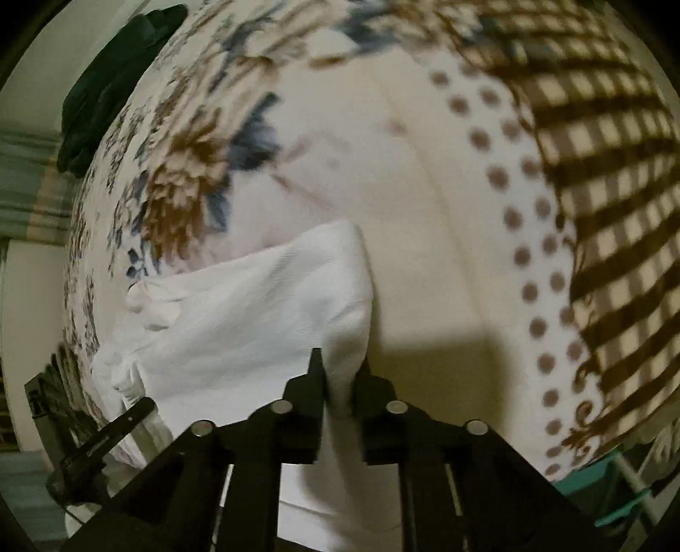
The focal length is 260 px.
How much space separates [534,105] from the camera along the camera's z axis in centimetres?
8.0

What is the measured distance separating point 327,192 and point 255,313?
7.5 cm

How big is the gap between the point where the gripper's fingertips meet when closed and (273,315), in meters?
0.045

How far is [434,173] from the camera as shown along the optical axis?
0.338 ft

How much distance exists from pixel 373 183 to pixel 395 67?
78 millimetres

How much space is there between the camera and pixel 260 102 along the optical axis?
0.482ft

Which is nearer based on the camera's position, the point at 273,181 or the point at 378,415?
the point at 378,415

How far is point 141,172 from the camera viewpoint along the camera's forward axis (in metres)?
0.247

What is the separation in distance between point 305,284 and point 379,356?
49 mm

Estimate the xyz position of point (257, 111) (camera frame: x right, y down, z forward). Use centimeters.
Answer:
(-6.2, -12.6, 14.8)

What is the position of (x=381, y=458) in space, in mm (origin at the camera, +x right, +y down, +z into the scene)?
(11, 52, 68)

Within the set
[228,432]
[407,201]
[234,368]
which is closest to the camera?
[228,432]

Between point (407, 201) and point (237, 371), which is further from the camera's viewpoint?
point (237, 371)

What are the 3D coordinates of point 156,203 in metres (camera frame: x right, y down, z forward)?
(-0.199, -0.090, 0.211)

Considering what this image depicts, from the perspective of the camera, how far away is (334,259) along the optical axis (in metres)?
0.118

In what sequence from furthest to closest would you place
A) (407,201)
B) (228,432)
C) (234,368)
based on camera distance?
(234,368), (407,201), (228,432)

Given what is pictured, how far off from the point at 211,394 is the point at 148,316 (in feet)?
0.323

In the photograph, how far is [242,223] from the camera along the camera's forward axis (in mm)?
152

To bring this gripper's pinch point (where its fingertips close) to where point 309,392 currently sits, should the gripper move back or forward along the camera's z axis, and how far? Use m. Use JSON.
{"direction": "back", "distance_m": 0.039}

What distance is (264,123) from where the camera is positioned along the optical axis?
145 mm

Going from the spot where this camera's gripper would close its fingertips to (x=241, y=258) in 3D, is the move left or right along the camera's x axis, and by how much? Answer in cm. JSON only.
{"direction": "left", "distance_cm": 6.3}

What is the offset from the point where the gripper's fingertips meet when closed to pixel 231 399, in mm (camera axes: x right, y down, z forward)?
(-78, 39, 26)

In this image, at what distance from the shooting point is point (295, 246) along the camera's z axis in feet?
0.412

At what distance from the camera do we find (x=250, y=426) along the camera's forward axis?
0.232ft

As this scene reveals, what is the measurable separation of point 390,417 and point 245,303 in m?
0.099

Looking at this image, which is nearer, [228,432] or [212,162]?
[228,432]

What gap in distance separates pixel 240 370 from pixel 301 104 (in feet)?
0.566
